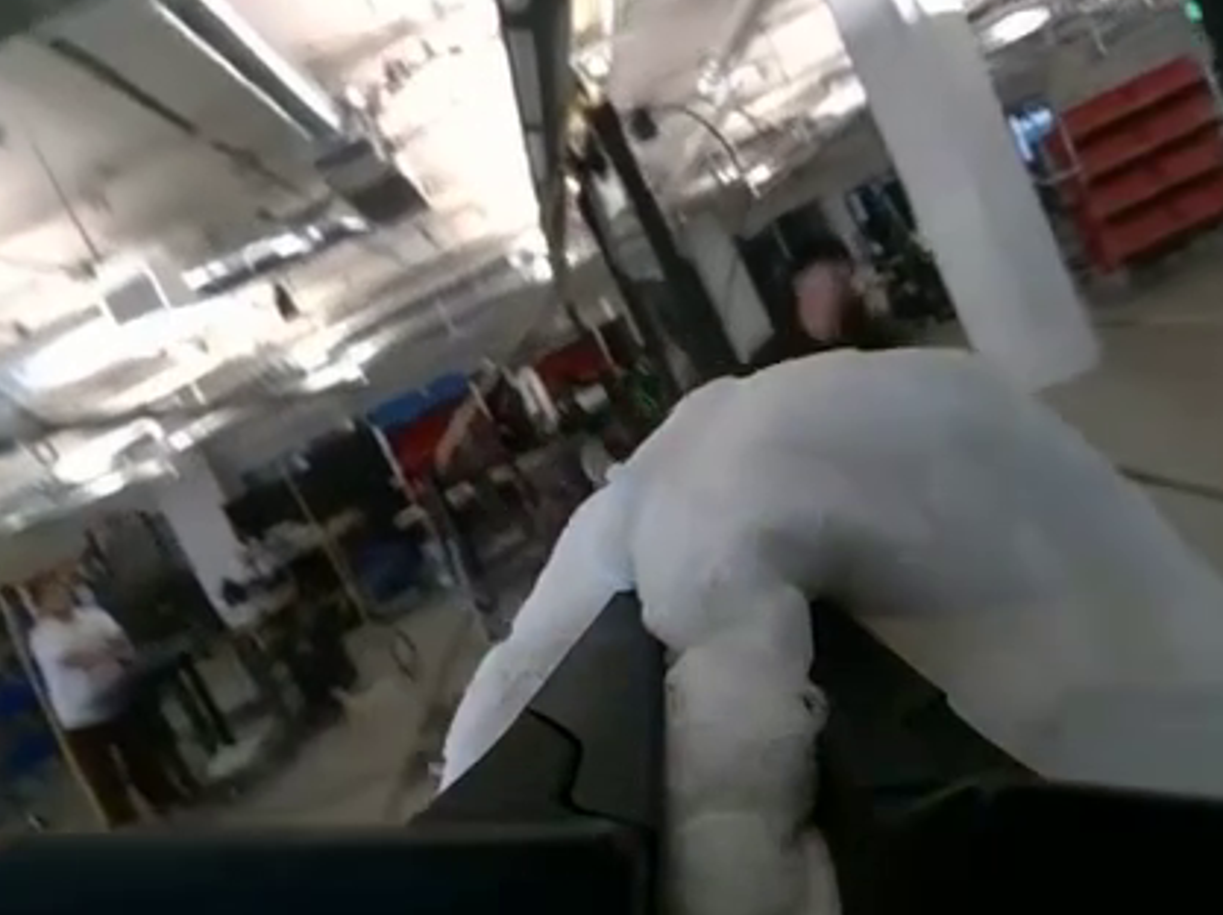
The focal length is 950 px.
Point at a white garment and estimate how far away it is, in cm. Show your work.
Location: (80, 687)
Opposite edges: (68, 614), (103, 720)
Size in the image = sqrt((103 - 68)^2 + (720 - 614)^2) = 112 px
True size ≈ 58.1 cm
Depth = focal length * true size / size in the image = 950 * 58.1 / 112 = 492.8 cm
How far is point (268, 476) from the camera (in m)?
5.70
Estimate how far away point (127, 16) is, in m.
3.71
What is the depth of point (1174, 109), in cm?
525.2
